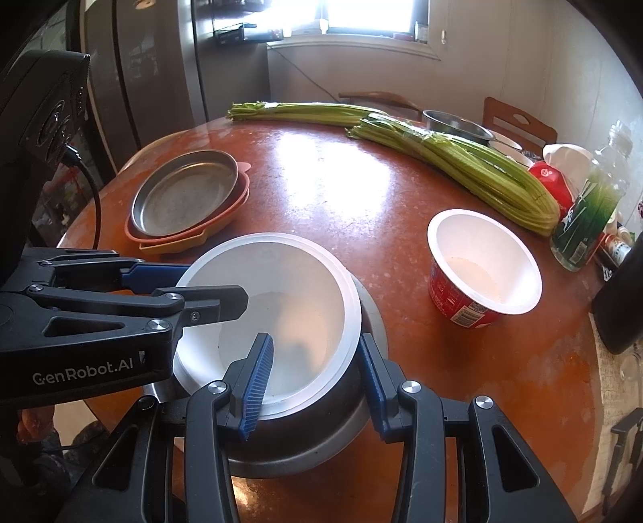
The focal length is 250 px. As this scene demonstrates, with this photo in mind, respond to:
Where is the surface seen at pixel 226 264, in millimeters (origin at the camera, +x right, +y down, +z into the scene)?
(-56, -6, 144)

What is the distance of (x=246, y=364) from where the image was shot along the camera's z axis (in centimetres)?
8.9

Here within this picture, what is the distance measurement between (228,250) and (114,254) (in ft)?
0.26

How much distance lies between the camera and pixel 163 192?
0.26 metres

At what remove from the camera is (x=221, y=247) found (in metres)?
0.14

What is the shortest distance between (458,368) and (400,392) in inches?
4.60

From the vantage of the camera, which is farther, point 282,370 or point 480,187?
point 480,187

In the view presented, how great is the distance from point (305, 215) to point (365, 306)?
0.515ft

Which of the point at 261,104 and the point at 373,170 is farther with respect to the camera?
the point at 261,104

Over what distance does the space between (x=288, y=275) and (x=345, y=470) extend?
0.422ft

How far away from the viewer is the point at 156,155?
433mm

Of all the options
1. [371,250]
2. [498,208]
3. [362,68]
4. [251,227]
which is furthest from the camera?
[362,68]

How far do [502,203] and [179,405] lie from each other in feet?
1.30

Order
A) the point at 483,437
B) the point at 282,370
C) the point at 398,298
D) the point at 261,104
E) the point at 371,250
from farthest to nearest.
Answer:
the point at 261,104, the point at 371,250, the point at 398,298, the point at 282,370, the point at 483,437

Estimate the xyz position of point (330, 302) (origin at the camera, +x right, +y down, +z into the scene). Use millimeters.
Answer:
(7, 16, 140)

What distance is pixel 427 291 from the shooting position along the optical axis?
19.9 cm

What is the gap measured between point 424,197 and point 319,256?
0.23 metres

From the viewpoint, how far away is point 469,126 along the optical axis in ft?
1.33

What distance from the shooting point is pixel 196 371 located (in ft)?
0.35

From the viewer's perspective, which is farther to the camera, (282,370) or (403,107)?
(403,107)

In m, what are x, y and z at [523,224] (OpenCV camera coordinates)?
(0.285, -0.070, 0.249)

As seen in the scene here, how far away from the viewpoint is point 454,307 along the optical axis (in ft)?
0.53

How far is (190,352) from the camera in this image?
0.372ft
